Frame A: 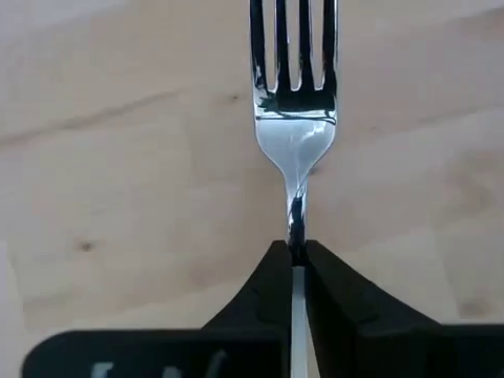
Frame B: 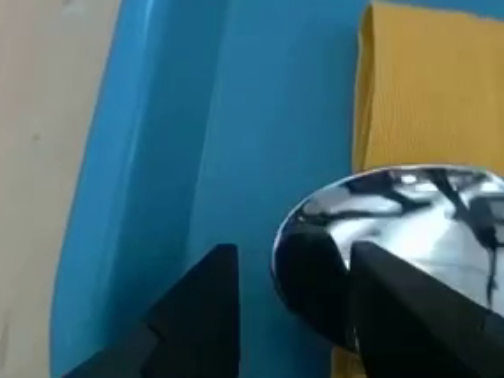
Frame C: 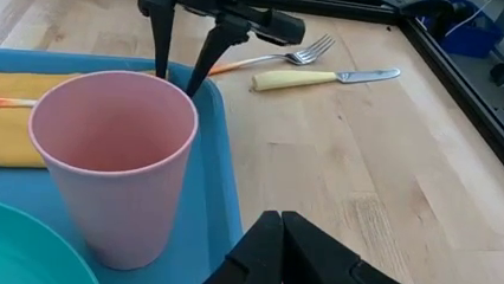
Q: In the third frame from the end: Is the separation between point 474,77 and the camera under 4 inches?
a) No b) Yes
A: a) No
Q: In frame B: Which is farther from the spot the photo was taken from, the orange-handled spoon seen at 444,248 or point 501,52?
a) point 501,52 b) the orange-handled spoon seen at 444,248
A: a) point 501,52
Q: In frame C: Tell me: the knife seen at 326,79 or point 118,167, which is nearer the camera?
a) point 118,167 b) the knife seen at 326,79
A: a) point 118,167
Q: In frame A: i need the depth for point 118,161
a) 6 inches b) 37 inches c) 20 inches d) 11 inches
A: a) 6 inches
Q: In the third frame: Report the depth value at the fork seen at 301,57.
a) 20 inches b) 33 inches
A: a) 20 inches
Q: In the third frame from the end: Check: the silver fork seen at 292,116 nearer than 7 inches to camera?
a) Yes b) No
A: a) Yes
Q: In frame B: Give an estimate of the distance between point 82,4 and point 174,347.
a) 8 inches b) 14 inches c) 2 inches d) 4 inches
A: d) 4 inches
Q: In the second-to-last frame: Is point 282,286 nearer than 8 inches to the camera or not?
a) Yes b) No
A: a) Yes
